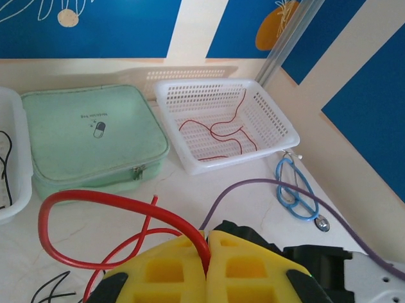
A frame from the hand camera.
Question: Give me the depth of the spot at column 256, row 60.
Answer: 83.6 cm

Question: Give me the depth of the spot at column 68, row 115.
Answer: 49.1 cm

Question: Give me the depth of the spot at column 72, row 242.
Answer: 44.5 cm

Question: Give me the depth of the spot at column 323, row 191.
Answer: 74.2 cm

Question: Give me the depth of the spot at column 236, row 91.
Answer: 77.1 cm

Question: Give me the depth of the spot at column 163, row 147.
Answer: 52.1 cm

